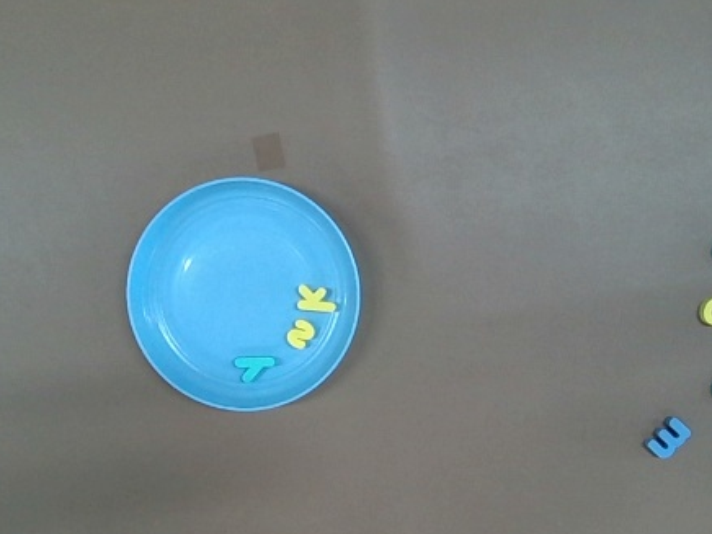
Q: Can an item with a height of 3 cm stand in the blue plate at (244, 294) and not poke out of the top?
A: no
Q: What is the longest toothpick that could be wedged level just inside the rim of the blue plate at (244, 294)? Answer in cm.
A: 19 cm
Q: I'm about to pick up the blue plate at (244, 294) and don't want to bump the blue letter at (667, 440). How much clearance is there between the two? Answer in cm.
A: 29 cm
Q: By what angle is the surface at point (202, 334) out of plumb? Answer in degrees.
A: 88°
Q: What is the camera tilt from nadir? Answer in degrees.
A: 3°
